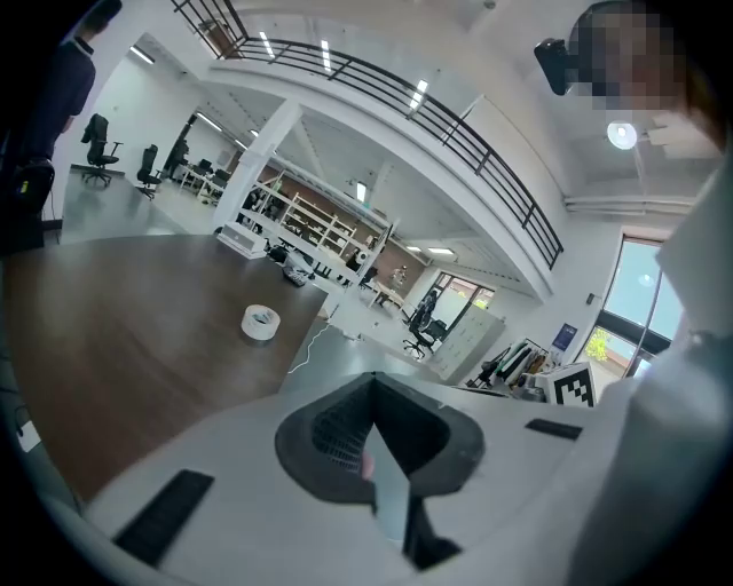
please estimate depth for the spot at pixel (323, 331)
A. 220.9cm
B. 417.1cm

A.

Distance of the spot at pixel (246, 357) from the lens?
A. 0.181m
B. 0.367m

B.

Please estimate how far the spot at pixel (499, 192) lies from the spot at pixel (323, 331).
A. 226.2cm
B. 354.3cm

B.

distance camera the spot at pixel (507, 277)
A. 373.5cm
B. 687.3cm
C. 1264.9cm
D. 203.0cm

A.

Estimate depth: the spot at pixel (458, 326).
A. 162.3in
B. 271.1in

A.

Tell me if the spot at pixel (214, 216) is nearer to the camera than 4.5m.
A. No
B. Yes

B.

